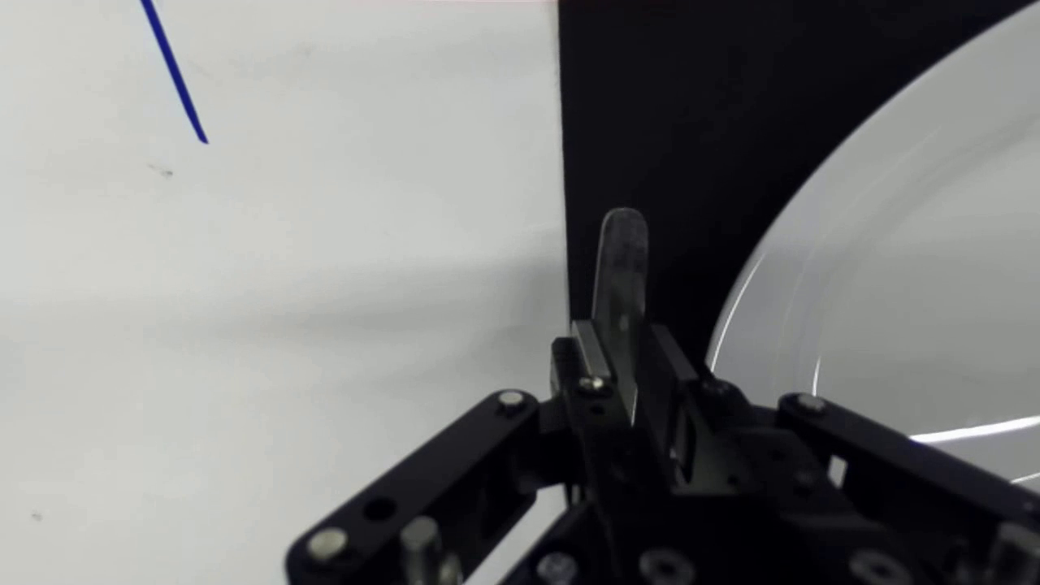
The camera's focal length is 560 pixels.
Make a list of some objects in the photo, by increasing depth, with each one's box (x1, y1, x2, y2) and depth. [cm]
black placemat: [559, 0, 1030, 356], 16.1 cm
white plate: [708, 6, 1040, 479], 18.3 cm
white plate: [0, 0, 566, 585], 19.8 cm

